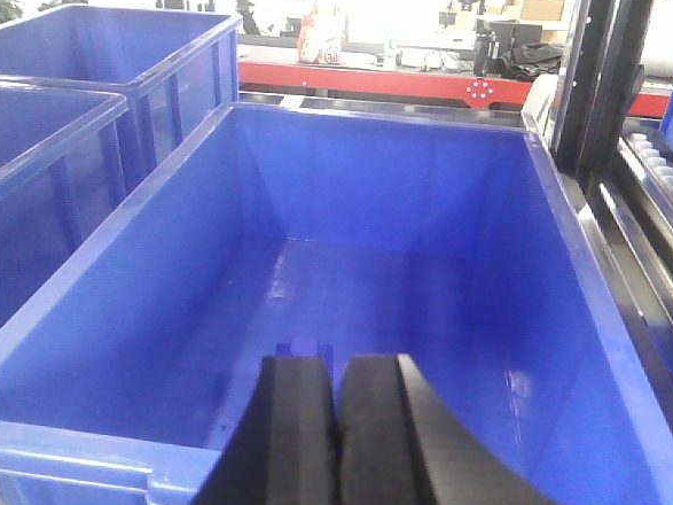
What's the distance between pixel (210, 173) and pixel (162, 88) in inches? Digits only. 9.5
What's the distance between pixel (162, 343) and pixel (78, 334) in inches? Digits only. 5.2
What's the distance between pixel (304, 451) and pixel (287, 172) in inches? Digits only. 23.5
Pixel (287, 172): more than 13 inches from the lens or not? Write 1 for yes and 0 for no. 1
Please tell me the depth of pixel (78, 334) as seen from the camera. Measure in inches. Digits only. 14.2
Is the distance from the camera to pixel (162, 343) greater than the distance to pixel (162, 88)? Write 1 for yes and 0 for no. 0
